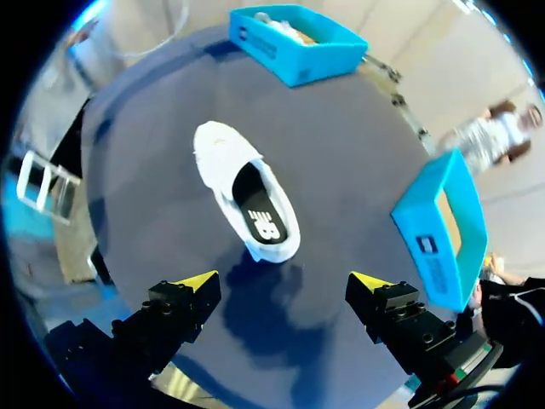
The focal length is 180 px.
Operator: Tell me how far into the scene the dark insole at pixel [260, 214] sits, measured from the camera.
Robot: ~0.286 meters
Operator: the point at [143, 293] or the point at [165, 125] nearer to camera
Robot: the point at [143, 293]
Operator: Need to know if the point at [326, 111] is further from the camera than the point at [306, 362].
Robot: yes
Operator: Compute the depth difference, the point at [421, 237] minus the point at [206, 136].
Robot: ~0.057 meters
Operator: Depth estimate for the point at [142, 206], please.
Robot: ~0.294 meters
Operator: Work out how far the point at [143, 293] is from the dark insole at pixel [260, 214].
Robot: ~0.315 meters
